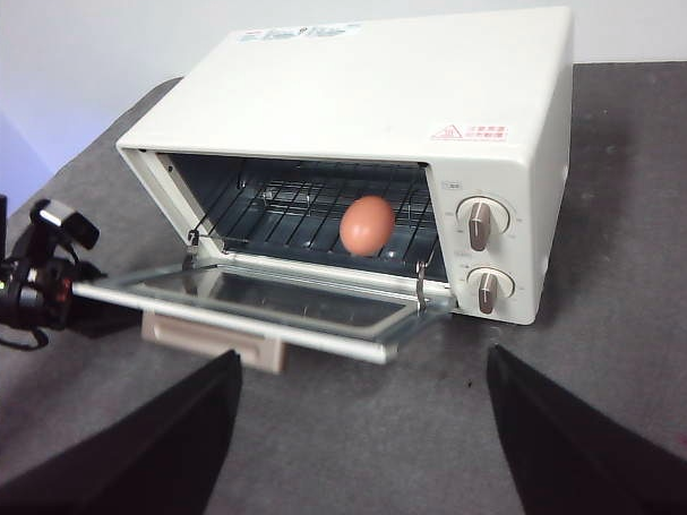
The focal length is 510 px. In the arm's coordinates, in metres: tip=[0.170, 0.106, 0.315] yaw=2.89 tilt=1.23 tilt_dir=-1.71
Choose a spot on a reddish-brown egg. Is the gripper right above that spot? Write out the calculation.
Reddish-brown egg: pixel (366, 224)
Spot straight below the gripper: below the picture
Gap right in the picture ≈ -0.048 m
Gap up in the picture ≈ 0.250 m
Picture right, in the arm's axes = (cos(yaw), sin(yaw)) = (cos(2.89), sin(2.89)) = (-0.969, 0.249)
Picture up, in the arm's axes = (-sin(yaw), cos(yaw)) = (-0.249, -0.969)
Move = gap right × picture right + gap up × picture up = -0.048 × (-0.969, 0.249) + 0.250 × (-0.249, -0.969) = (-0.016, -0.254) m
Goal = tip + move = (0.170, 0.106) + (-0.016, -0.254) = (0.154, -0.148) m
Length of the move = √((-0.016)² + (-0.254)²) = 0.255 m
Lined up (within 0.02 m)? 0.255 ≥ 0.02, so no
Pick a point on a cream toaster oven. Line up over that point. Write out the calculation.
Cream toaster oven: pixel (388, 85)
Spot straight below the gripper: below the picture
Gap right in the picture ≈ -0.004 m
Gap up in the picture ≈ 0.314 m
Picture right, in the arm's axes = (cos(yaw), sin(yaw)) = (cos(2.89), sin(2.89)) = (-0.969, 0.249)
Picture up, in the arm's axes = (-sin(yaw), cos(yaw)) = (-0.249, -0.969)
Move = gap right × picture right + gap up × picture up = -0.004 × (-0.969, 0.249) + 0.314 × (-0.249, -0.969) = (-0.074, -0.305) m
Goal = tip + move = (0.170, 0.106) + (-0.074, -0.305) = (0.096, -0.199) m
Length of the move = √((-0.074)² + (-0.305)²) = 0.314 m
Lined up before moving (within 0.02 m)? 0.314 ≥ 0.02, so no
